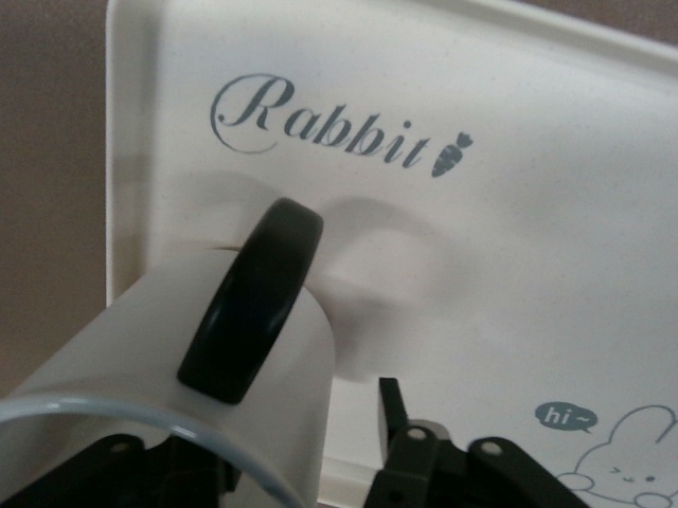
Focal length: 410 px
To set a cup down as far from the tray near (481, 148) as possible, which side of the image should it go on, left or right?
left
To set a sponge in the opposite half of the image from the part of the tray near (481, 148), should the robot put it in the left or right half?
left
